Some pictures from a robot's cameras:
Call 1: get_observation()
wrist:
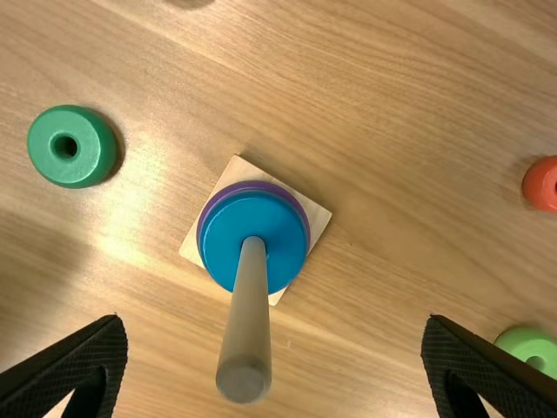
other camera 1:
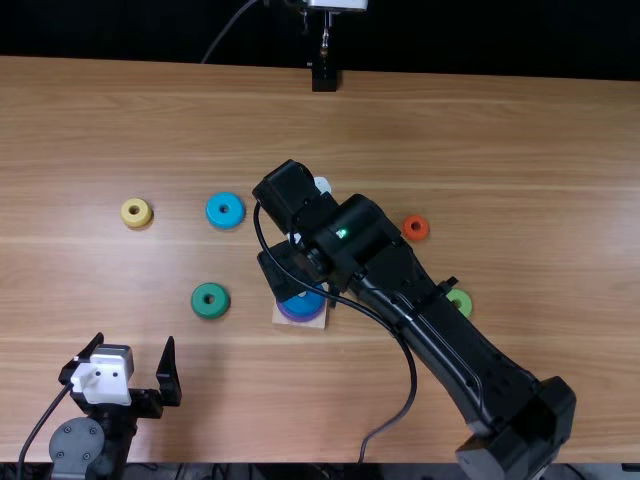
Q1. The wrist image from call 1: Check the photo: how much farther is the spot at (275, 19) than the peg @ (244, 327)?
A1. I'd say 145 millimetres.

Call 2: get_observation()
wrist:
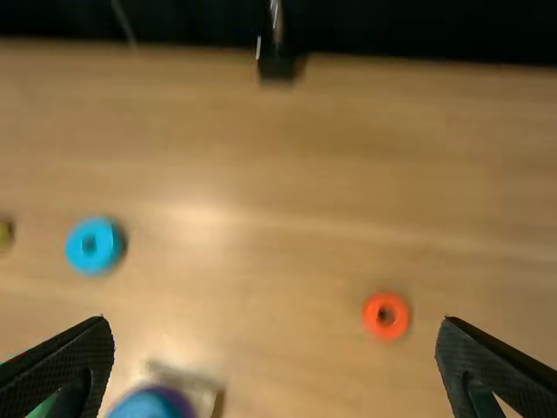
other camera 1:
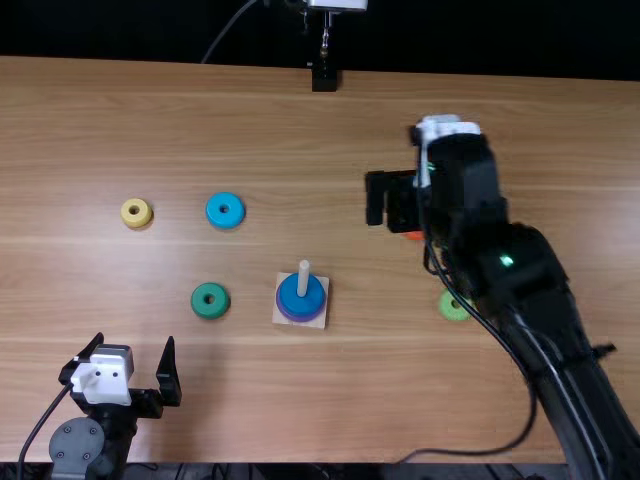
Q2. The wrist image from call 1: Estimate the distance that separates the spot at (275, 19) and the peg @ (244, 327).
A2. Straight line: 223 millimetres.

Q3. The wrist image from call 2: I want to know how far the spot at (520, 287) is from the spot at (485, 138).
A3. Around 171 millimetres, point to point.

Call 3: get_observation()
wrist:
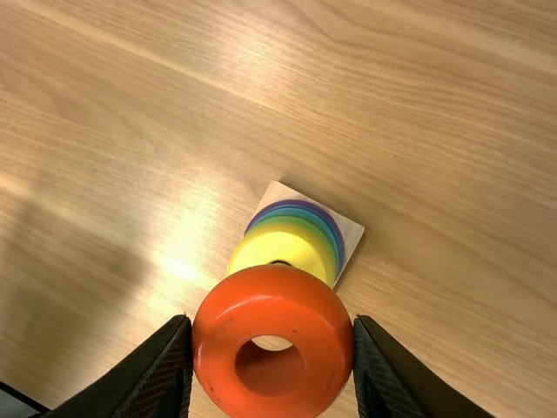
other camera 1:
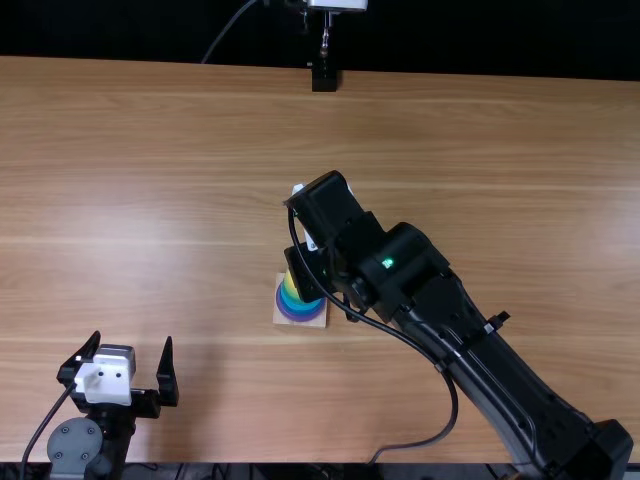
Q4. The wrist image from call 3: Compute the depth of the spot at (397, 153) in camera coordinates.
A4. Depth: 277 millimetres.

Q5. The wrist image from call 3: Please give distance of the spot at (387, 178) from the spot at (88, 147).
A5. roughly 269 millimetres

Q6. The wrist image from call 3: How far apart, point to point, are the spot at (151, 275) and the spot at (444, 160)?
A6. ~270 millimetres

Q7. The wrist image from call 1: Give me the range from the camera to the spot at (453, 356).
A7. 77 millimetres or so.

